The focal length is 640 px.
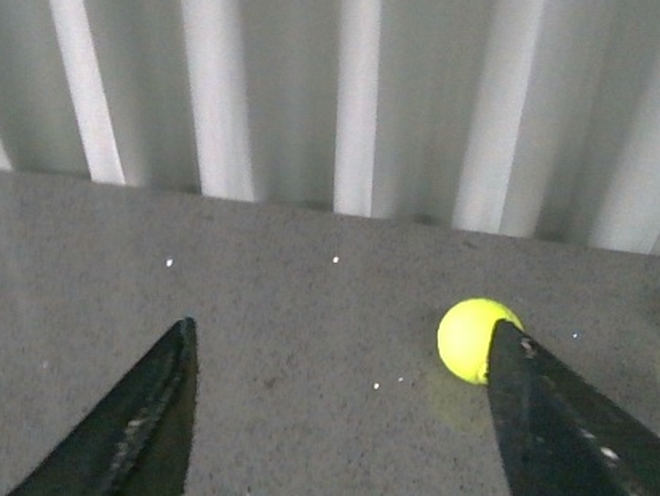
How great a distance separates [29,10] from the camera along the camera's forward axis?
61.6 centimetres

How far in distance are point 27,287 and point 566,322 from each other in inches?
19.38

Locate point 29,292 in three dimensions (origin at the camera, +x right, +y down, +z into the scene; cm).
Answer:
(-27.9, 4.1, 57.4)

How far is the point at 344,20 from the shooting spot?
1.868 feet

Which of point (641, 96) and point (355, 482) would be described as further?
point (641, 96)

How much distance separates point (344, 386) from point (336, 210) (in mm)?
242

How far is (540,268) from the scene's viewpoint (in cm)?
65.3

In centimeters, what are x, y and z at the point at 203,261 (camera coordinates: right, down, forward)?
(-12.5, 1.3, 62.5)

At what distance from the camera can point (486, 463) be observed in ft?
1.514

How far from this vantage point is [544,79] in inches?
22.66

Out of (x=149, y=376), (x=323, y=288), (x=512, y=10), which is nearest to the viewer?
(x=149, y=376)

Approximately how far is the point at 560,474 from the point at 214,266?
0.557 meters

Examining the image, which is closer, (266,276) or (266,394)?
(266,394)

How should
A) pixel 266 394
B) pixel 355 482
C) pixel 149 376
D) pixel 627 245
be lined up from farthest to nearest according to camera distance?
1. pixel 627 245
2. pixel 266 394
3. pixel 355 482
4. pixel 149 376

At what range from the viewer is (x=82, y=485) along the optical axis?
0.065m

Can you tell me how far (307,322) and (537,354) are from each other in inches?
18.78

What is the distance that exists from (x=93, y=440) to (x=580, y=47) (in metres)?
0.577

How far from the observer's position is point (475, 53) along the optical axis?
57.5 cm

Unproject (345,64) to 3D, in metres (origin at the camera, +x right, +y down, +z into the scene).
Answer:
(0.014, -0.172, 0.592)

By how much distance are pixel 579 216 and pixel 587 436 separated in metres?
0.631

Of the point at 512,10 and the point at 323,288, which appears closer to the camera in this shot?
the point at 512,10

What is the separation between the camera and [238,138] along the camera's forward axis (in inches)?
25.98

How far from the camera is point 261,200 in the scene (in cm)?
71.5
